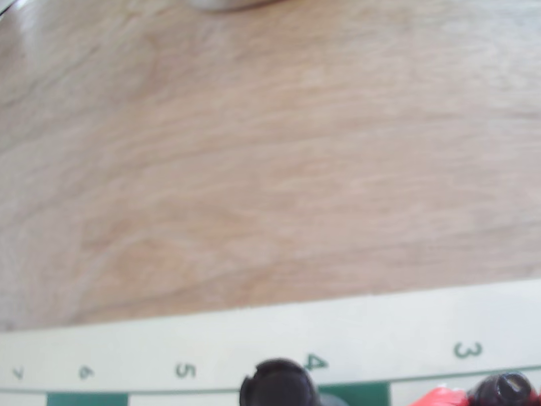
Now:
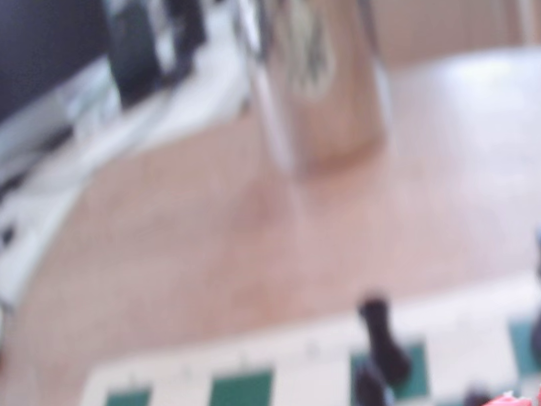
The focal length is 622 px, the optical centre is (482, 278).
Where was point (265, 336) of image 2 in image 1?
[118, 330]
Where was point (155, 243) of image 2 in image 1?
[20, 116]
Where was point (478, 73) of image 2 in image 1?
out of view
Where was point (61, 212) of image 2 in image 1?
out of view
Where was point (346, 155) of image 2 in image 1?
out of view
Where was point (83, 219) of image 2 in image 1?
out of view
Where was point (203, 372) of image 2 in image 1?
[40, 394]
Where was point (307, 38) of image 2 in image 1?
out of view
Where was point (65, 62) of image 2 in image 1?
out of view
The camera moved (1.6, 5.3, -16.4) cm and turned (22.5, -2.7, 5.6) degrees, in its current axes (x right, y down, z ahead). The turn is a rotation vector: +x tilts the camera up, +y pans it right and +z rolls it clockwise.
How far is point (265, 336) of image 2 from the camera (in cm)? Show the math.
In image 1: (118, 330)
Lens distortion: too large to triangulate
Depth ≈ 30.1 cm
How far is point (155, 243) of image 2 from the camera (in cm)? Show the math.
In image 1: (20, 116)
Lens distortion: too large to triangulate
Depth ≈ 39.1 cm
